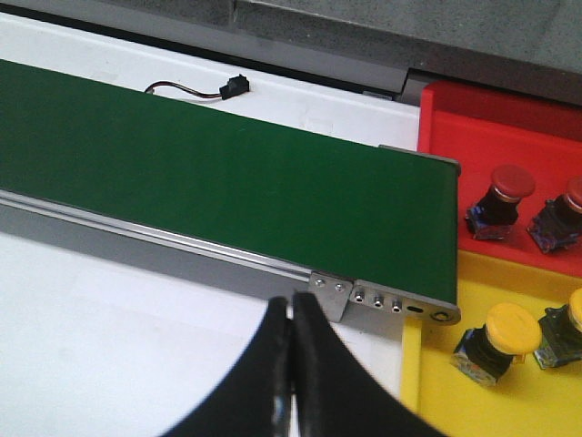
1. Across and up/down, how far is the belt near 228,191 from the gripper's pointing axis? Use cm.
5.5 cm left / 4.9 cm down
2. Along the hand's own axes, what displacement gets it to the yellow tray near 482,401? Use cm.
14.8 cm right / 19.6 cm down / 18.3 cm forward
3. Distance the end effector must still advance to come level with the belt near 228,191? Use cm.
26.1 cm
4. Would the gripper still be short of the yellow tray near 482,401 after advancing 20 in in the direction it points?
no
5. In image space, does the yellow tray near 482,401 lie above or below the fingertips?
below
